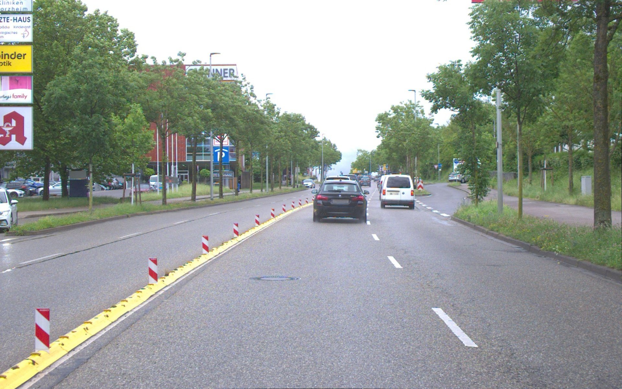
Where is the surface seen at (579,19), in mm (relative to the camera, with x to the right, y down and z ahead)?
(6322, -3960, 25951)

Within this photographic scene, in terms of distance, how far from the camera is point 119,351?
961 cm

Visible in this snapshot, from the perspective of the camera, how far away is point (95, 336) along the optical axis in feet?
33.8

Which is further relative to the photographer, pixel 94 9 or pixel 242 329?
pixel 94 9

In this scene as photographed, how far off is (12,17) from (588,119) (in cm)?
3092

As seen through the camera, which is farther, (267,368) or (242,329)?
(242,329)

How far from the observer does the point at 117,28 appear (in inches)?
2721

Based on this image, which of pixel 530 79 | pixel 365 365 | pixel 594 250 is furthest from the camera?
pixel 530 79

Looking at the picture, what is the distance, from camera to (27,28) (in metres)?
60.3

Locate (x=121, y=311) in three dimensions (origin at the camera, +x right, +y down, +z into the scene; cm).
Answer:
(-200, 129, 1187)

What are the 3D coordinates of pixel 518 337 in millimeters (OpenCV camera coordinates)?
(2072, 1442, 10972)

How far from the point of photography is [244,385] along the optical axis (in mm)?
8084

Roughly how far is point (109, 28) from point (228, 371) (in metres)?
61.7

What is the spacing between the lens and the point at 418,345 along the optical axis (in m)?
10.1

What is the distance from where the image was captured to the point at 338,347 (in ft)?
33.2

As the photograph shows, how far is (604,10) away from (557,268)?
7.47 metres

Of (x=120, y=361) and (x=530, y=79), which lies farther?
(x=530, y=79)

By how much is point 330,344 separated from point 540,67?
22.0 m

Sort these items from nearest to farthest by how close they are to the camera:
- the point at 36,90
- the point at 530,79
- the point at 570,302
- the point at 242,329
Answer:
1. the point at 242,329
2. the point at 570,302
3. the point at 530,79
4. the point at 36,90

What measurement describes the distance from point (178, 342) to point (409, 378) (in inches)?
102

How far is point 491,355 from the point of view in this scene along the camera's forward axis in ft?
31.7

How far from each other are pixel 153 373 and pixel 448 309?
17.4 ft

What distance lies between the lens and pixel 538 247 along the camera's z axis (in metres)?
25.3
